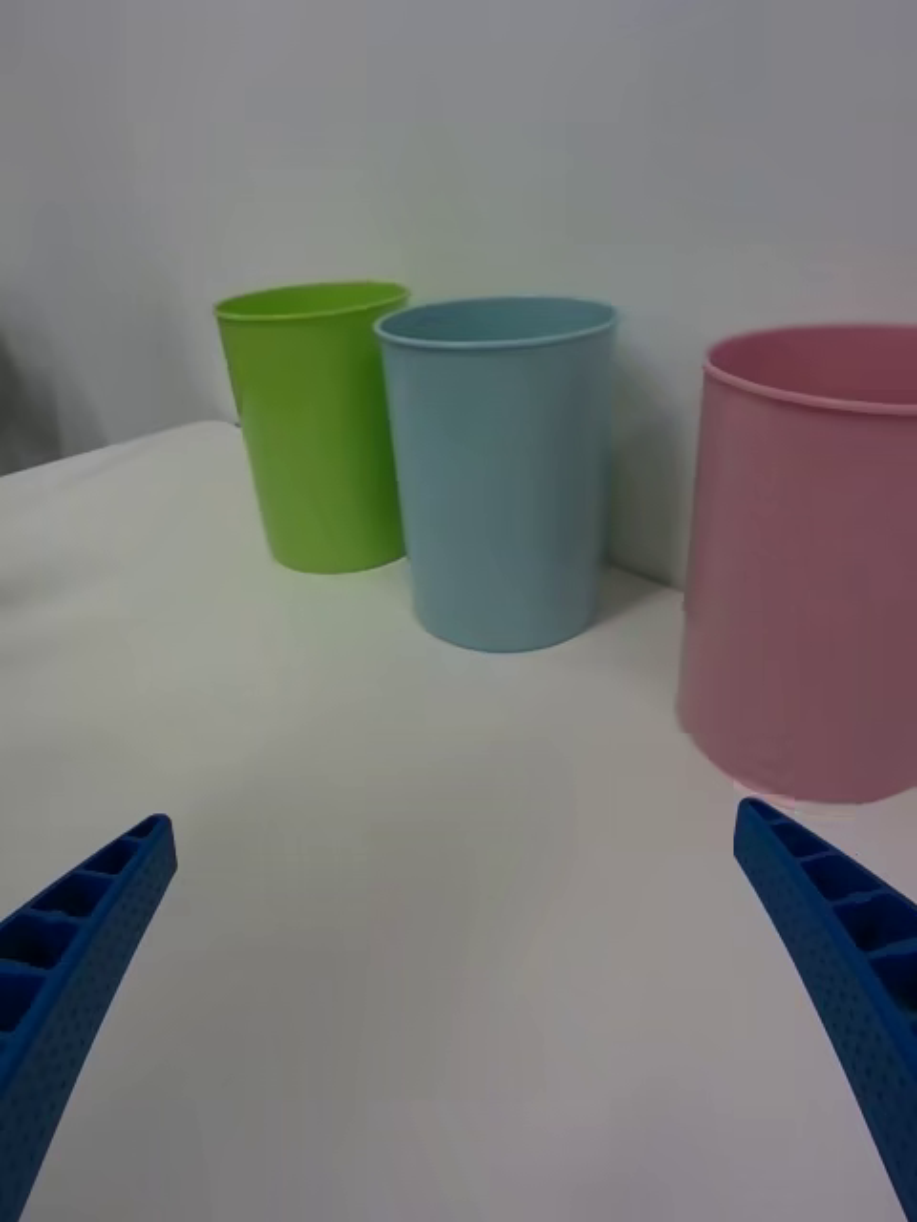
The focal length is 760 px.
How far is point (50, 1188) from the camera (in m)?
0.274
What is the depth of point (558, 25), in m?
0.493
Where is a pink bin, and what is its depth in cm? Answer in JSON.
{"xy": [801, 604], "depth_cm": 35.6}
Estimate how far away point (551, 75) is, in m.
0.511
